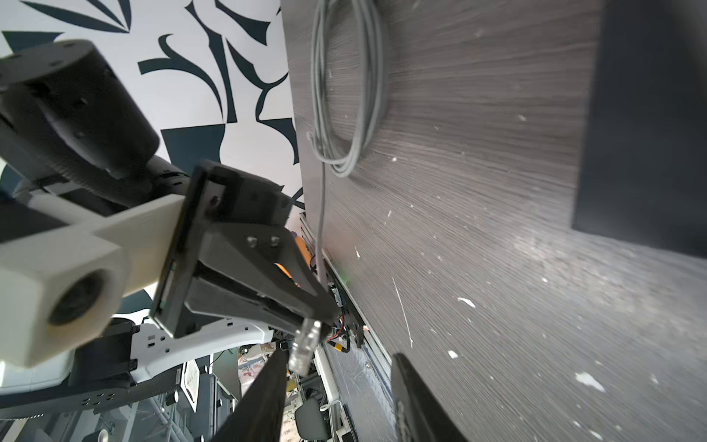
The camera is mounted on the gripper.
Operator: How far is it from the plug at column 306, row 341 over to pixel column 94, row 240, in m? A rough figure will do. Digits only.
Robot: 0.09
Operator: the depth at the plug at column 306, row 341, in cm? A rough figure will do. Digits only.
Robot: 12
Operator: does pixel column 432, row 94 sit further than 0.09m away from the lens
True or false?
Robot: True
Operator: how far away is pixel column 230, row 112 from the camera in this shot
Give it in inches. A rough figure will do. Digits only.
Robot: 23
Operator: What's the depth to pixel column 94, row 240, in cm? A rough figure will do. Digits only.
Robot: 9
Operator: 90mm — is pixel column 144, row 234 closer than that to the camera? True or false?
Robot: False
